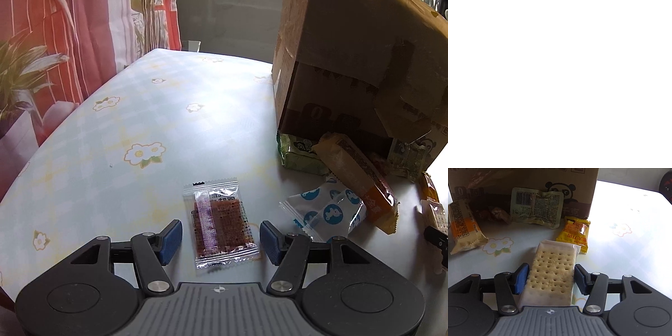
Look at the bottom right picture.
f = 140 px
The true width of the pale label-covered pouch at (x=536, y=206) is 5.4 centimetres.
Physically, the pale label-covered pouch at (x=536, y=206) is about 8.5 centimetres in length.
